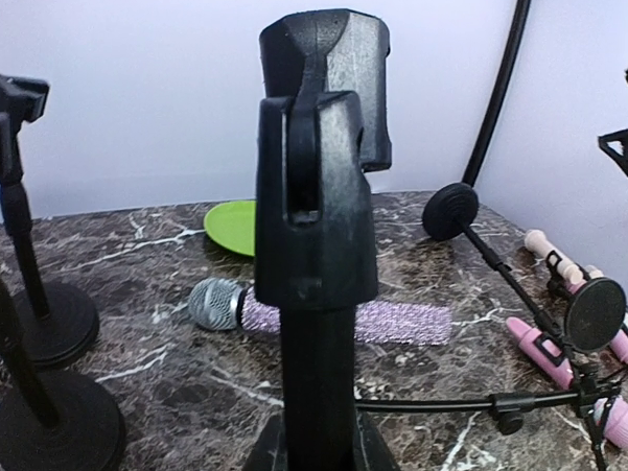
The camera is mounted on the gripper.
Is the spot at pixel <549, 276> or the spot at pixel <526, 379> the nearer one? The spot at pixel <526, 379>
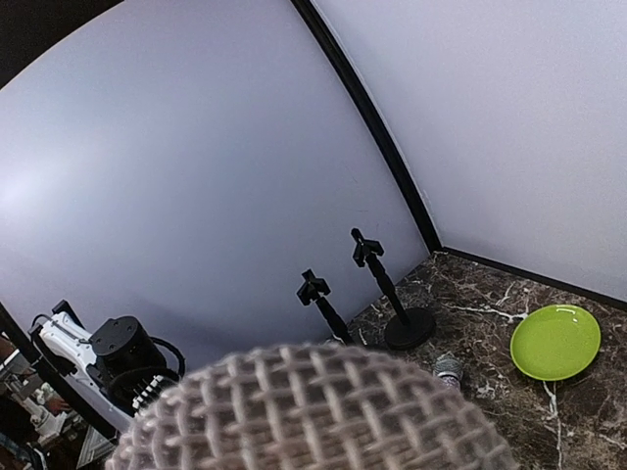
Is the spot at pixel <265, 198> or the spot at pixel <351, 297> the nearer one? The spot at pixel <265, 198>
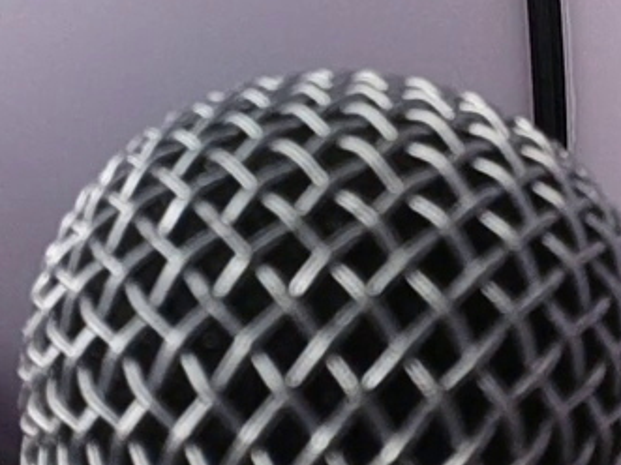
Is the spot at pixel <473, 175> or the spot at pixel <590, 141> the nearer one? The spot at pixel <473, 175>
